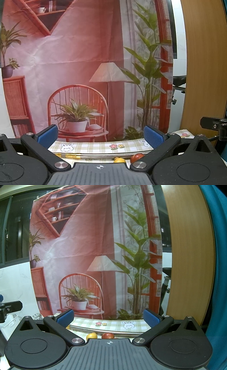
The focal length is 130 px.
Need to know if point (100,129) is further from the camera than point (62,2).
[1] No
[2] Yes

[2]

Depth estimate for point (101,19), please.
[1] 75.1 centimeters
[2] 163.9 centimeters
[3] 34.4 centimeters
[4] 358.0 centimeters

[1]

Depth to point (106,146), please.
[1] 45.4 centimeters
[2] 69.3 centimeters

[2]

